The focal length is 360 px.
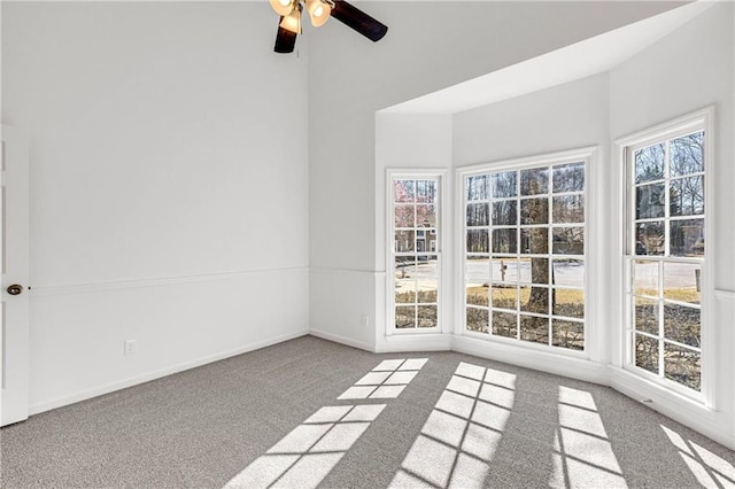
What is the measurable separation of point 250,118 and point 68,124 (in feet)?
5.50

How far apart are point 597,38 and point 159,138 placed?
3.65m

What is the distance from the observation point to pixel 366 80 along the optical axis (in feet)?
13.1

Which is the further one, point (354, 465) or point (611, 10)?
point (611, 10)

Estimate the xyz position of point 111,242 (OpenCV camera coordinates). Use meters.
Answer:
(-2.15, -0.01, 3.02)

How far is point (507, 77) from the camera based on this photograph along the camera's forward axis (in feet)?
10.2

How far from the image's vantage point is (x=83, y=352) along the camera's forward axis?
2.86m

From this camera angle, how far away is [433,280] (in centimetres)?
411

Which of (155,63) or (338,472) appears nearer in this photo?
(338,472)

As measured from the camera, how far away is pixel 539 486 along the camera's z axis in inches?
73.6

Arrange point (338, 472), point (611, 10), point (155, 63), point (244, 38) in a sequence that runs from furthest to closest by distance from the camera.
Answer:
1. point (244, 38)
2. point (155, 63)
3. point (611, 10)
4. point (338, 472)

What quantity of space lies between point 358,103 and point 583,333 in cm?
329

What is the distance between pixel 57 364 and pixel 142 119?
2105 millimetres

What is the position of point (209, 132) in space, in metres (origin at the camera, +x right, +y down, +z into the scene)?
(-1.61, -1.14, 3.66)

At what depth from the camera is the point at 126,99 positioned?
308 cm

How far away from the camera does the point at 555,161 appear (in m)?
3.38

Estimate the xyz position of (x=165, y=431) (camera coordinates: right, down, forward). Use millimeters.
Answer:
(-1349, 1249, 2400)

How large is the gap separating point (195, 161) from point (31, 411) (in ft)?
7.78

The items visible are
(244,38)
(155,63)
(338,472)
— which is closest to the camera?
(338,472)

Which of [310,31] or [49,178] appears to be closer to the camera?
[49,178]

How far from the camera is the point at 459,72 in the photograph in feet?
10.5

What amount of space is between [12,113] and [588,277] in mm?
4745

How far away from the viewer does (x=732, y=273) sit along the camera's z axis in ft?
7.24
